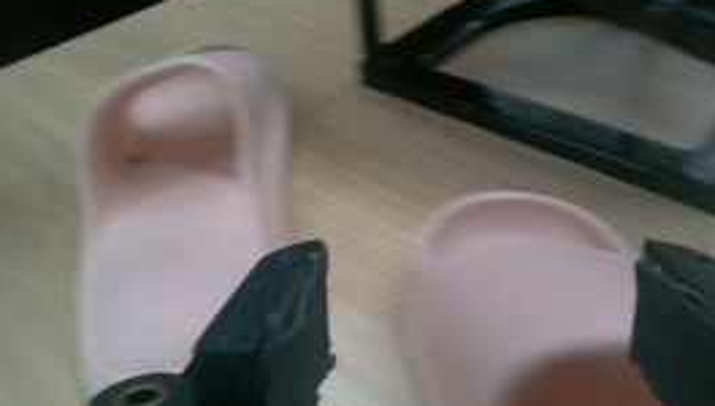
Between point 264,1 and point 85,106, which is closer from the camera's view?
point 85,106

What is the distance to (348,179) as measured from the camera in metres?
0.35

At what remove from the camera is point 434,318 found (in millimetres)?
224

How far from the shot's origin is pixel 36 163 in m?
0.40

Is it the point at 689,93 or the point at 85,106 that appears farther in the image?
the point at 85,106

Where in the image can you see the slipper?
[510,372]

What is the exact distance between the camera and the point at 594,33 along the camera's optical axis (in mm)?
442

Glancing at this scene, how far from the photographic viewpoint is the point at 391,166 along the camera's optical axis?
350 mm

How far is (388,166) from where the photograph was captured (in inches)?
13.78

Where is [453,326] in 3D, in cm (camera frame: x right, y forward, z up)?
(3.6, 21.1, -4.5)

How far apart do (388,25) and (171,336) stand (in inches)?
12.50

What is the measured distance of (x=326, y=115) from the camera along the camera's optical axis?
0.40 m

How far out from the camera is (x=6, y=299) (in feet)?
1.01

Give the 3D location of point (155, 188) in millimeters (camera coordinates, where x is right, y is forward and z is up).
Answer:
(-116, 362, 8)

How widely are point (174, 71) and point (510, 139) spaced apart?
204mm

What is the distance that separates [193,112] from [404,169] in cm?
12.8

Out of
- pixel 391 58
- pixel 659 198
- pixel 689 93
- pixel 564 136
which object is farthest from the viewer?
pixel 391 58

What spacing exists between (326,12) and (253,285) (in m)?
0.47
